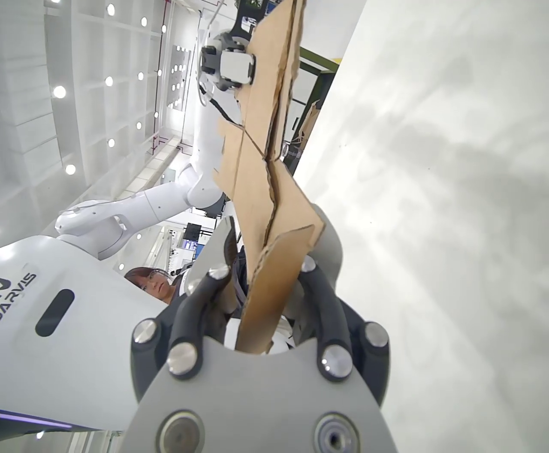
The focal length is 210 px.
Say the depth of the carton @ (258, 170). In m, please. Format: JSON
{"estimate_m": 0.131}
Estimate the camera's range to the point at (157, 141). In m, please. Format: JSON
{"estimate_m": 6.624}
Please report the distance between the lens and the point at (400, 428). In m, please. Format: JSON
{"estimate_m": 0.216}
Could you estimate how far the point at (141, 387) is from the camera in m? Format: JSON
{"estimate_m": 0.055}
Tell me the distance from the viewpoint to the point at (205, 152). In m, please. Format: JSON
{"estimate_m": 0.430}
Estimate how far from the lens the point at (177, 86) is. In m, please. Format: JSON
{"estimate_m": 6.147}
